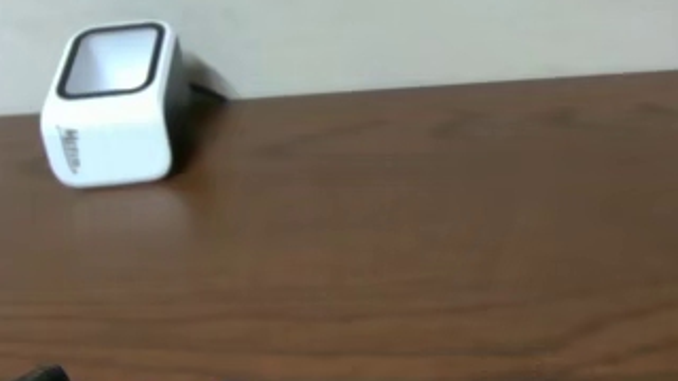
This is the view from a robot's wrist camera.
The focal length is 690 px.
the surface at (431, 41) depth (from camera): 599 mm
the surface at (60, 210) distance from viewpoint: 511 mm
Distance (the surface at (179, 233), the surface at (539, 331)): 242 mm
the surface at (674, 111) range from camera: 520 mm
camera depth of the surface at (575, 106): 548 mm
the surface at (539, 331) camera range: 338 mm
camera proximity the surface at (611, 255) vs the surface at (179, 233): the surface at (611, 255)
